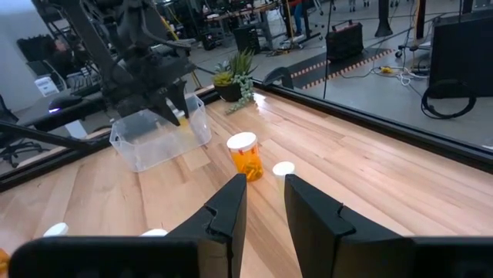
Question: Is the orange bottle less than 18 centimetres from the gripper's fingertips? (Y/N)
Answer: N

